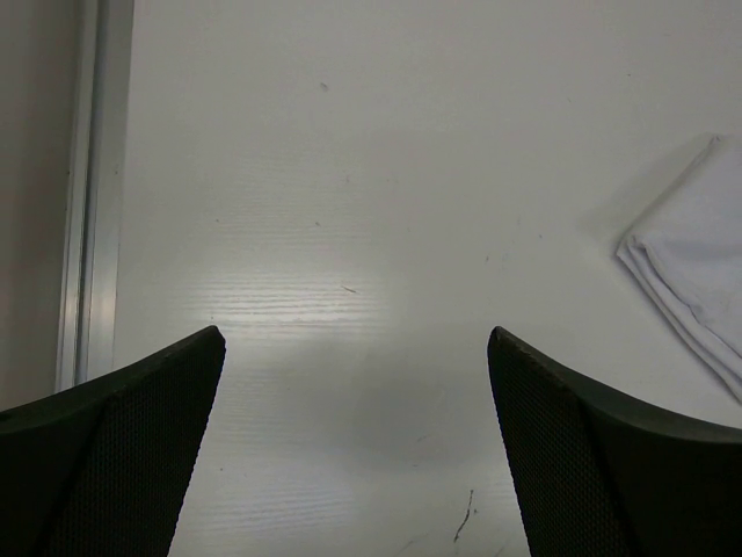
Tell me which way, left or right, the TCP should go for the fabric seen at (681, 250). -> right
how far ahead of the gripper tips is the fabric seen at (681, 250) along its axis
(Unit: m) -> 0.187 m
